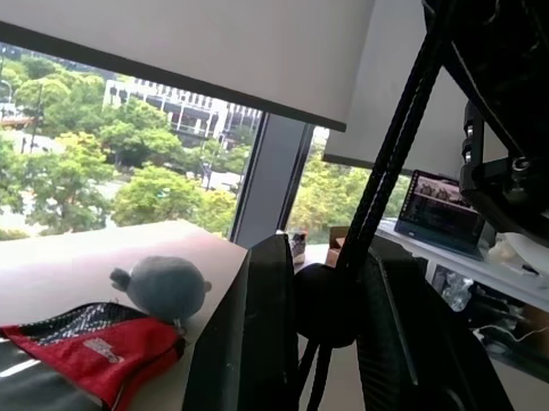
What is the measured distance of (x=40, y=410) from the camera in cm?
29.2

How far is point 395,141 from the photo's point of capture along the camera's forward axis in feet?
0.28

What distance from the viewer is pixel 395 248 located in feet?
0.29

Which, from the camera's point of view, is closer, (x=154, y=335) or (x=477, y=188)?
(x=477, y=188)

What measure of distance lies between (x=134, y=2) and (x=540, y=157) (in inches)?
22.03

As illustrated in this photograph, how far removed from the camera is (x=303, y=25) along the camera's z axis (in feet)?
2.73

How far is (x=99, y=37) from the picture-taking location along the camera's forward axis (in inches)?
21.02

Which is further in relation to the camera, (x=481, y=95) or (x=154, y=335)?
(x=154, y=335)

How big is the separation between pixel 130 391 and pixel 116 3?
0.45 metres

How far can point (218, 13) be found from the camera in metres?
0.67

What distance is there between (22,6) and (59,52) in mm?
56

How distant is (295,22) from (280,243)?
0.80 meters

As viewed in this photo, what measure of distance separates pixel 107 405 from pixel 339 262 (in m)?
0.28

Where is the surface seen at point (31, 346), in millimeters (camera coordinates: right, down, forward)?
(-187, 109, 342)

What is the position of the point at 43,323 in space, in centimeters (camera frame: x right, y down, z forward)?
(-19.2, 9.9, 37.2)

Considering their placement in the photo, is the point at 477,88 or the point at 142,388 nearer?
the point at 477,88

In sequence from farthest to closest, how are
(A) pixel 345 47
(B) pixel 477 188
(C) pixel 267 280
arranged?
(A) pixel 345 47, (B) pixel 477 188, (C) pixel 267 280

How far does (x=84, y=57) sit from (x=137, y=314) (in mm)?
306

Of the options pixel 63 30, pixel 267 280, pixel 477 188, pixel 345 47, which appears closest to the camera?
pixel 267 280

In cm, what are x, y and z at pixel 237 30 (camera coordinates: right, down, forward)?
(-5.8, -27.9, 71.5)

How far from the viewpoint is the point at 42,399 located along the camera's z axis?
0.989 feet

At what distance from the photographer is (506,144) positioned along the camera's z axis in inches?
4.82

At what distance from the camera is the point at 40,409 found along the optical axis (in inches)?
11.53
